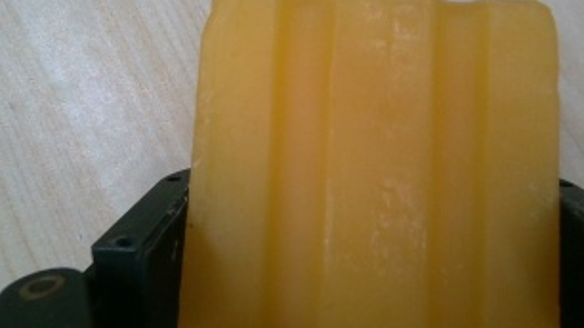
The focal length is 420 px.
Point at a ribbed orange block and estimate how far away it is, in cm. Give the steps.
Position in the image: (373, 275)
Edge pixels: (191, 185), (556, 185)
Span in the image = 556 - 191 = 365 px
True span: about 6.7 cm
Depth = focal length * true span / span in the image = 420 * 6.7 / 365 = 7.7 cm
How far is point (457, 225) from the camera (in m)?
0.075
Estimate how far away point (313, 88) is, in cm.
7.5
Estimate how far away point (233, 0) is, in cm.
7.5
